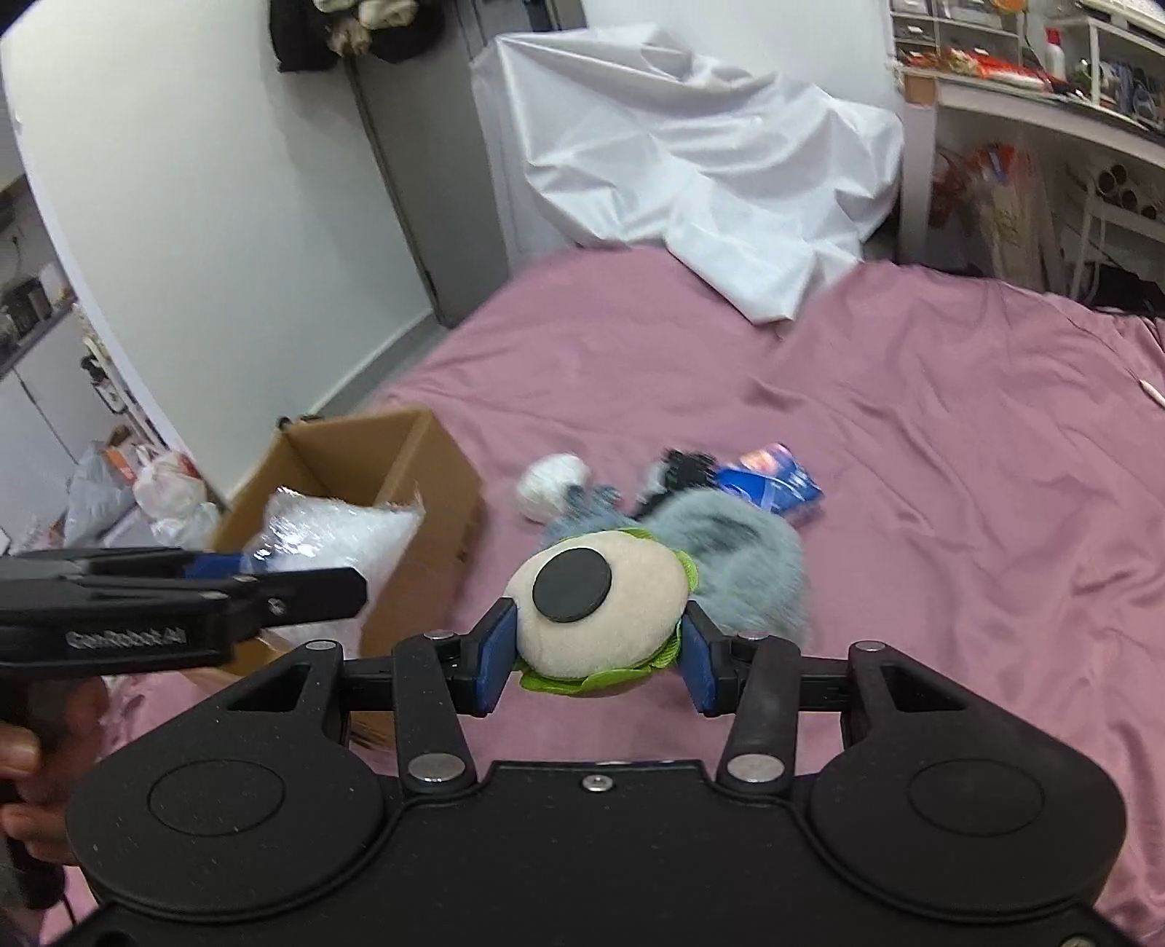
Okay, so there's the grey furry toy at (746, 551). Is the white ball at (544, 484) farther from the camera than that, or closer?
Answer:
Farther.
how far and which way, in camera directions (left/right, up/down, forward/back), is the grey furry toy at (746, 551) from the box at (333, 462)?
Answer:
Right: 27.1 cm, then down: 4.5 cm, then back: 15.2 cm.
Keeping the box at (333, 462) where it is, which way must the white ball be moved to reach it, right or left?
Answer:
Left.
